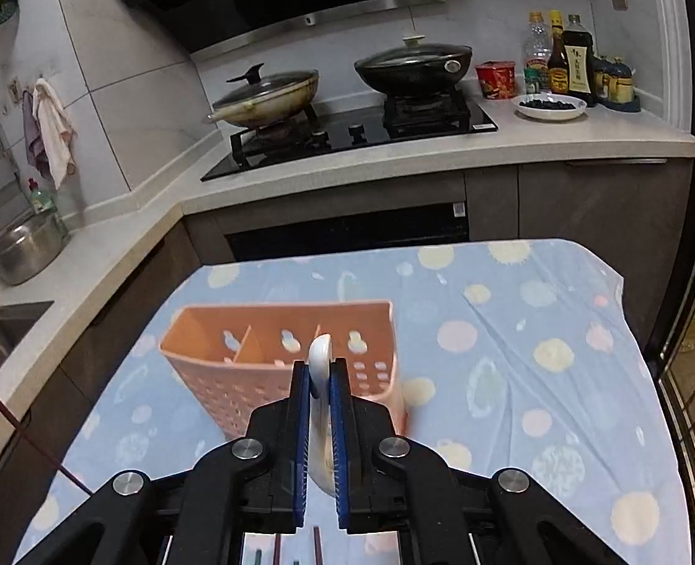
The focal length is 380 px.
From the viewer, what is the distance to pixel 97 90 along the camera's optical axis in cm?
74.0

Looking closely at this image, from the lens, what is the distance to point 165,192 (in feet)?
3.182

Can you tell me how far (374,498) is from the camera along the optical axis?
0.063 metres

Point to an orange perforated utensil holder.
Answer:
[293, 353]

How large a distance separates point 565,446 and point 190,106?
54.03 inches

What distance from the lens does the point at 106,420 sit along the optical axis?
16.25 inches

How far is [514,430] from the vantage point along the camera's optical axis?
314 millimetres

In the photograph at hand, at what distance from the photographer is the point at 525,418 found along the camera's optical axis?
0.320m

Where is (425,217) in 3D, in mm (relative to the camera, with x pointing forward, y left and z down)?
(841, -175, -143)

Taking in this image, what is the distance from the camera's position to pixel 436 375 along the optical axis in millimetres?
388

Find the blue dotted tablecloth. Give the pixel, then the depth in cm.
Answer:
(535,359), 37.1 cm

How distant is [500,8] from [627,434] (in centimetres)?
125.9

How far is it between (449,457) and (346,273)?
12.28 inches

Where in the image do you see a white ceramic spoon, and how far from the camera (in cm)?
[320, 420], 11.9 cm

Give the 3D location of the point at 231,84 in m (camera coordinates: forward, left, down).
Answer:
(1.228, 0.414, -0.728)

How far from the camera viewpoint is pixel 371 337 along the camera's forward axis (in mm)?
303

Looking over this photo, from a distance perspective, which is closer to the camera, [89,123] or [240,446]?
[240,446]

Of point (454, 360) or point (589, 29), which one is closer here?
point (454, 360)

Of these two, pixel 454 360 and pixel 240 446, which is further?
pixel 454 360

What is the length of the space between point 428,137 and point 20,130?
1.181m
